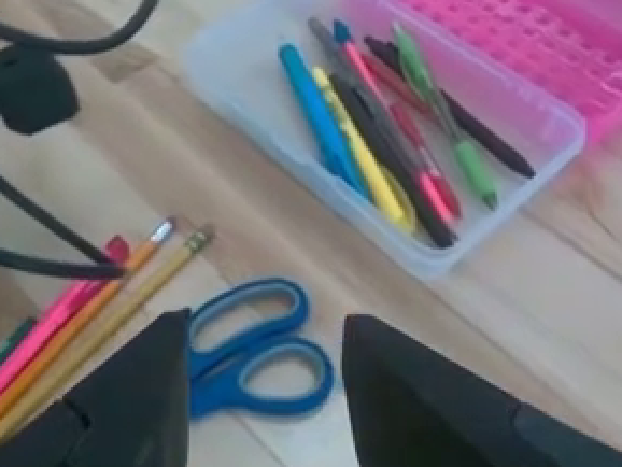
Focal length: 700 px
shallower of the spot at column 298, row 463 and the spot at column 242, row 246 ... The spot at column 298, row 463
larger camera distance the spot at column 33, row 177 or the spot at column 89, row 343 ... The spot at column 33, row 177
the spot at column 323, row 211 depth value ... 41.4 cm
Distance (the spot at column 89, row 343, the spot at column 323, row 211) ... 15.4 cm
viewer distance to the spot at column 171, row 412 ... 7.8 cm
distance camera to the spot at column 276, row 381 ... 35.3 cm
